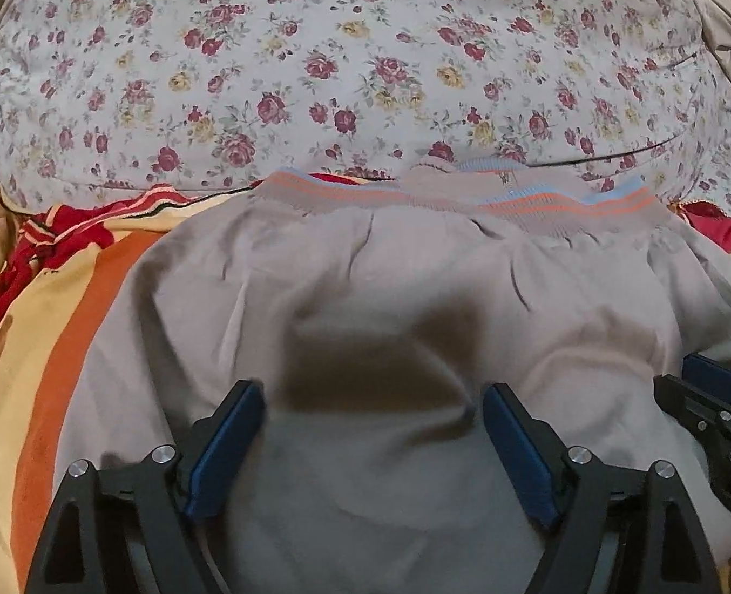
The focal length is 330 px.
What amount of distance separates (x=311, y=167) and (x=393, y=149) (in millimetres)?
75

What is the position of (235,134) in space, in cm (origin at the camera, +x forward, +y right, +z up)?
(25.7, -11.8, 14.6)

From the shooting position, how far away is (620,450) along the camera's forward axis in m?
0.087

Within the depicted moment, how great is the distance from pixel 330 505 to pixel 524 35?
0.441 m

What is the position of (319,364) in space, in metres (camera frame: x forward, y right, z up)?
(0.109, -0.015, -0.023)

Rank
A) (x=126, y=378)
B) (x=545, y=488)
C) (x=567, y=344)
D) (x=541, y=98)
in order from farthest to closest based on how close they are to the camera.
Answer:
1. (x=541, y=98)
2. (x=567, y=344)
3. (x=126, y=378)
4. (x=545, y=488)

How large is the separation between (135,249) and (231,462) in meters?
0.212

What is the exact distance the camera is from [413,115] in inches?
10.44

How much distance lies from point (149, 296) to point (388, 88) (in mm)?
257

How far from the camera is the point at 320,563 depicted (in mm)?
75

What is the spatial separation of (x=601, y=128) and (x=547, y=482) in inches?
15.43

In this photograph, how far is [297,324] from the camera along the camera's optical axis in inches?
4.48

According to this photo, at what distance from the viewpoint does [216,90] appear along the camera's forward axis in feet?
0.790

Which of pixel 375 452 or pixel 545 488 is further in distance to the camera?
pixel 375 452

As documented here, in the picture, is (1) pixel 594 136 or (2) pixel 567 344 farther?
(1) pixel 594 136

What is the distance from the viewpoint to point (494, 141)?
0.276 meters

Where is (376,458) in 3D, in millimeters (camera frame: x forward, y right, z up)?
(96, 3, -51)

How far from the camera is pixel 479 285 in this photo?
0.120m

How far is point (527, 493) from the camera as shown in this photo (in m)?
0.069

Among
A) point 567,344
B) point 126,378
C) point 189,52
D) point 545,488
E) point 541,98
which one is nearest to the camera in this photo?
point 545,488

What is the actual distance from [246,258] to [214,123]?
0.206 metres

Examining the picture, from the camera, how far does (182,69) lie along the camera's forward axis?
232mm

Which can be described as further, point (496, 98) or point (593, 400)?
point (496, 98)
